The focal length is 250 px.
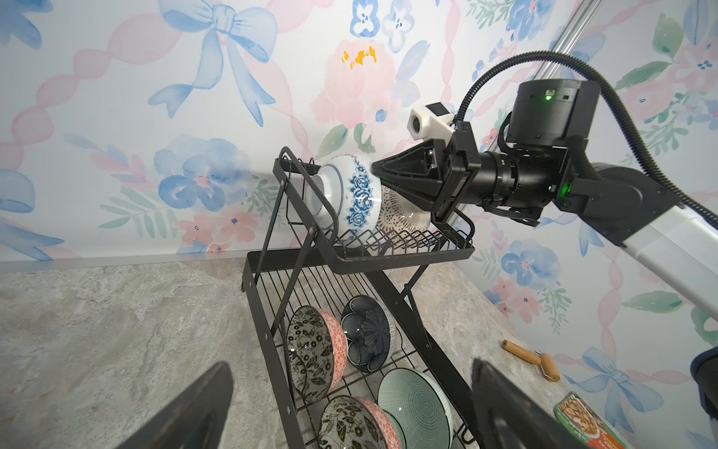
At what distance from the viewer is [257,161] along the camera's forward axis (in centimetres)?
47.5

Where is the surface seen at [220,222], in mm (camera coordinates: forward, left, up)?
(502, 266, 12)

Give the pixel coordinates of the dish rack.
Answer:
[404, 256]

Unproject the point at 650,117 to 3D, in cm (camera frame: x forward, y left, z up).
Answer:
(57.7, -68.3, 23.9)

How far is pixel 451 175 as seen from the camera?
0.253 m

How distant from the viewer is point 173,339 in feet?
1.179

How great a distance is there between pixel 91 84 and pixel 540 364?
979 mm

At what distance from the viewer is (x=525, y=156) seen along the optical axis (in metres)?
0.285

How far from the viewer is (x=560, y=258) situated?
707 mm

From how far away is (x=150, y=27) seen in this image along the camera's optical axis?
30.9 cm

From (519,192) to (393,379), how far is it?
11.62 inches

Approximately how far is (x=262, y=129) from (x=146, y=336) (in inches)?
13.55

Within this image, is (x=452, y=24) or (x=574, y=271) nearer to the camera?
(x=452, y=24)

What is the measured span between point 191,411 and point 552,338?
3.057 ft

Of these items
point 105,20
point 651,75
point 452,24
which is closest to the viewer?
point 105,20

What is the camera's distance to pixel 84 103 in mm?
316

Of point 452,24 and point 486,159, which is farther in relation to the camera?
point 452,24

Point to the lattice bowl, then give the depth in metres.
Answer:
[399,217], 0.383 metres

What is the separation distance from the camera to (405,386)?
367 mm
